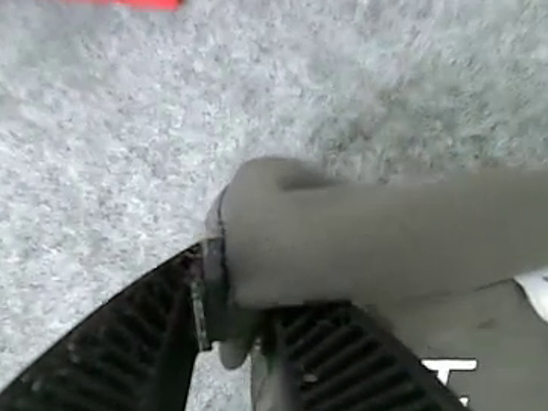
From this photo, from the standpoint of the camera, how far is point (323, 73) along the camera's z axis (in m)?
0.178

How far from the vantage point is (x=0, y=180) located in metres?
0.187

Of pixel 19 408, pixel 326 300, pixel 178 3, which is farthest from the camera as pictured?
pixel 178 3

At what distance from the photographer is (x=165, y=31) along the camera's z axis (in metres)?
0.173

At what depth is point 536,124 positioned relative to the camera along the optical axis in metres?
0.184

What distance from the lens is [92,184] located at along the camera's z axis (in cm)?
18.8

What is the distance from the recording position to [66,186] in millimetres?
188

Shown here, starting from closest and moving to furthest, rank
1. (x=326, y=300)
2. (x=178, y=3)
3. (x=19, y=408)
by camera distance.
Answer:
(x=19, y=408) < (x=326, y=300) < (x=178, y=3)

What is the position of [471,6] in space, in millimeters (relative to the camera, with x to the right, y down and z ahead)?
(50, -50, 173)

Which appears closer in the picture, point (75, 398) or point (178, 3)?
point (75, 398)

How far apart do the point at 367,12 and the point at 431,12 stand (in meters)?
0.016

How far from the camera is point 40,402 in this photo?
9.0 cm

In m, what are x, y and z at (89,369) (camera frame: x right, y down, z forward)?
(-0.025, 0.022, 0.096)

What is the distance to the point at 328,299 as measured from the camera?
121 millimetres

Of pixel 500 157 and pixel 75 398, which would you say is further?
pixel 500 157

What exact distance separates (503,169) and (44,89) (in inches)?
4.88

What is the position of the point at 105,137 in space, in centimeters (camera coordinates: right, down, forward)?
(-4.5, -1.8, 18.3)

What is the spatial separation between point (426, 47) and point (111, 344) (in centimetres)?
11.5

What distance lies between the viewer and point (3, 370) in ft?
0.685

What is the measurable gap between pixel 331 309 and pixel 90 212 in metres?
0.098

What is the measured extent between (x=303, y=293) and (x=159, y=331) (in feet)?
0.089

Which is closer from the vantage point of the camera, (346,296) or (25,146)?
(346,296)
